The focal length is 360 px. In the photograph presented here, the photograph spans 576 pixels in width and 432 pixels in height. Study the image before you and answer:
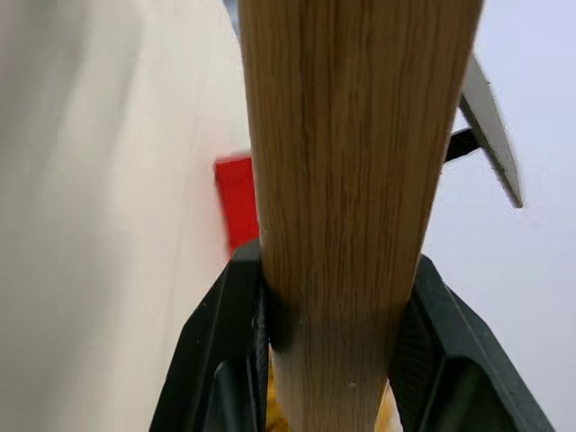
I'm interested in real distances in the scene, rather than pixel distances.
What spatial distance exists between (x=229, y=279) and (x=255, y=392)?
0.84 inches

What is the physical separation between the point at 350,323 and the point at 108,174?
22.6 centimetres

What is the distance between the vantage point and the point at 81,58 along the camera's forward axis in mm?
244

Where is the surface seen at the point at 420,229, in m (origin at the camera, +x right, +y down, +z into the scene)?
(0.023, 0.002, 0.059)

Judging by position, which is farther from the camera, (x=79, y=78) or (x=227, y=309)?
(x=79, y=78)

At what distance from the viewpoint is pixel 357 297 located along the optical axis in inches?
2.56

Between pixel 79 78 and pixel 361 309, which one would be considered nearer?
pixel 361 309

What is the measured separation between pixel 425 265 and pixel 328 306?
2.5 cm

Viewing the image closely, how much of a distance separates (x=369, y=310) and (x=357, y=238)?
1.7 centimetres

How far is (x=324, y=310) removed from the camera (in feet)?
0.219

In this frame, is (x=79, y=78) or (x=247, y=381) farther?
(x=79, y=78)

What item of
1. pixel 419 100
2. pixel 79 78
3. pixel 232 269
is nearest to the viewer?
pixel 419 100

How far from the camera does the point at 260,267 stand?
7.7 cm

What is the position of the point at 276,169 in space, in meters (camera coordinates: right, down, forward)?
(-0.001, -0.007, 0.057)

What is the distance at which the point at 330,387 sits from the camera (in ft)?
0.272

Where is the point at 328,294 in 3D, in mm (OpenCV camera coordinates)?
(8, 14, 65)

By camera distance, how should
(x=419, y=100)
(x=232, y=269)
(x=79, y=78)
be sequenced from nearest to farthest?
(x=419, y=100) < (x=232, y=269) < (x=79, y=78)

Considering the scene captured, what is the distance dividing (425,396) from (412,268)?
2.2 cm

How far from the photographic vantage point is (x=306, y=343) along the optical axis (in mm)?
73

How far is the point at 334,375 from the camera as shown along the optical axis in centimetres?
7.9

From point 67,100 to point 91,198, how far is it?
0.065 m

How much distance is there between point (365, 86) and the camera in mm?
49

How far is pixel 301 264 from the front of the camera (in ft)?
0.205
